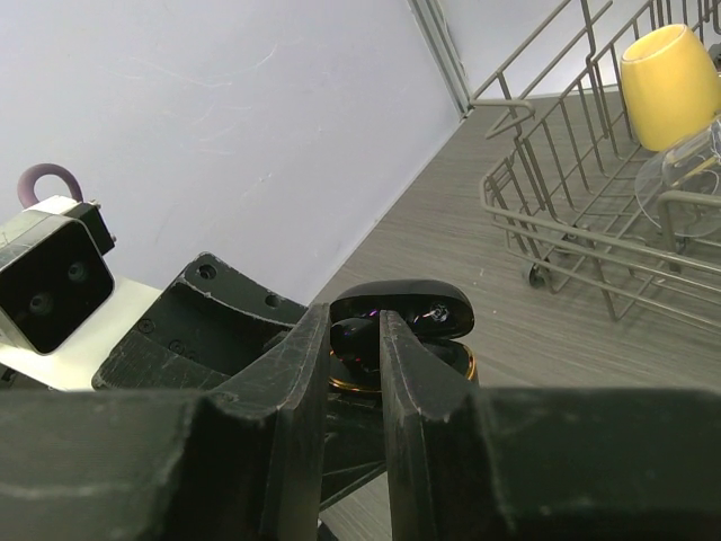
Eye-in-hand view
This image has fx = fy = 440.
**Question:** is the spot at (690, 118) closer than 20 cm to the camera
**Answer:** No

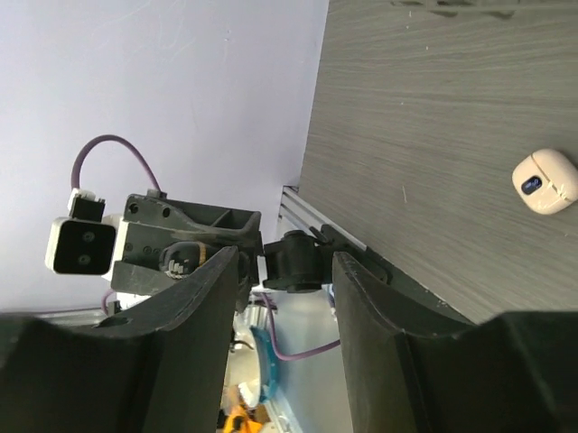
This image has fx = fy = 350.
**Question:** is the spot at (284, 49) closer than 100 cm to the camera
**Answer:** Yes

